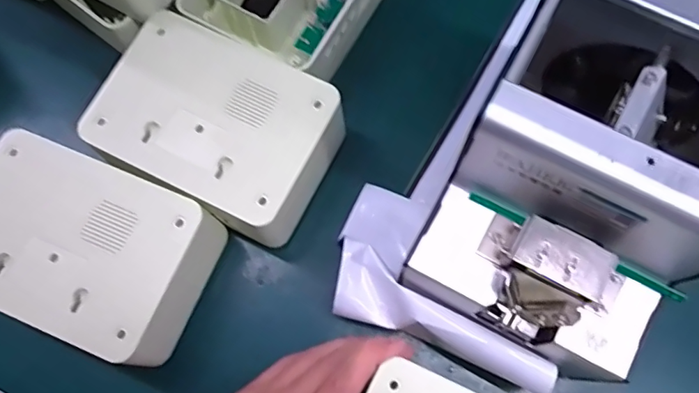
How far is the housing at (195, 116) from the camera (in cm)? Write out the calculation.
Endpoints: (113, 67), (321, 182)
Actual size: about 15.9 cm
Size in pixels = sqrt((321 - 113)^2 + (182 - 67)^2) = 238 px
Focal length: about 510 px
Distance = focal length * actual size / size in pixels = 510 * 15.9 / 238 = 34.1 cm
